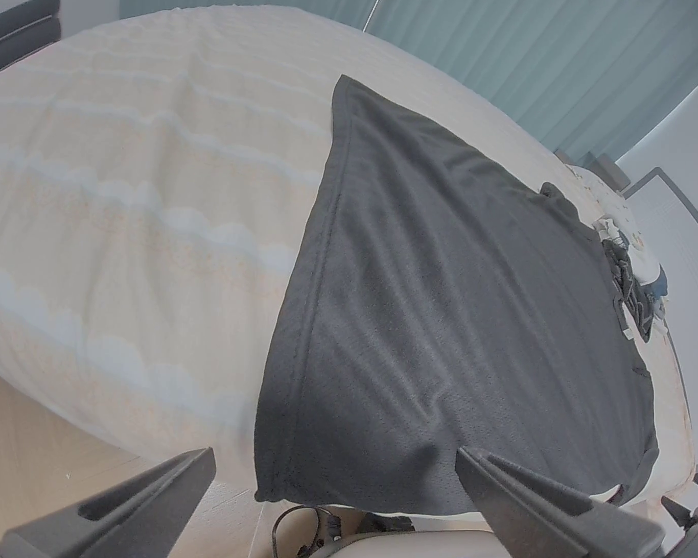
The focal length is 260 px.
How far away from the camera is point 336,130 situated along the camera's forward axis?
0.739 feet

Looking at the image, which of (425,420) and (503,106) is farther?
(503,106)

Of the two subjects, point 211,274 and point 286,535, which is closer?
point 211,274

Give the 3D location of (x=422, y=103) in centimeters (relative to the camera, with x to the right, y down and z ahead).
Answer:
(13.2, -31.6, 43.1)

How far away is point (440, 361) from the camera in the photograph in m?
0.14

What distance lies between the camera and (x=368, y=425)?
0.11 meters

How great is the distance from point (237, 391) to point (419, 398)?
0.09 meters

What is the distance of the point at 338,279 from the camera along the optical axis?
0.14 meters

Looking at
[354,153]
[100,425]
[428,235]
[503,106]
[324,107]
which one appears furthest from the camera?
[503,106]

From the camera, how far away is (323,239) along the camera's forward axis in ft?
0.48

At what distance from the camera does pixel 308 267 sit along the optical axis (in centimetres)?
13.3

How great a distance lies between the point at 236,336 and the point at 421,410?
94 mm

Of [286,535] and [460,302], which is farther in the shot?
[286,535]

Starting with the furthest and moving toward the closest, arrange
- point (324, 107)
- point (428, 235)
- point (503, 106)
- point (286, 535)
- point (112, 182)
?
point (503, 106) → point (286, 535) → point (324, 107) → point (428, 235) → point (112, 182)

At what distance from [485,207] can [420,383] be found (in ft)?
0.69

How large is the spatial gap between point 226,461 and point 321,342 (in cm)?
7.0

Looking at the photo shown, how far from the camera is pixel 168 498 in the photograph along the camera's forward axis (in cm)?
4.8

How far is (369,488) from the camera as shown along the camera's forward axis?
9.6 centimetres

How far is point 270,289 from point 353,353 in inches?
1.94

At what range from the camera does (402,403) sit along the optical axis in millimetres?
116

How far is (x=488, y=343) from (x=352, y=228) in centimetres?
11.2

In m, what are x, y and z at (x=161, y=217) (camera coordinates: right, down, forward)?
(-0.095, -0.035, 0.118)

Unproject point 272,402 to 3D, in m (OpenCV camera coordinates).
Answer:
(-0.031, 0.050, 0.097)
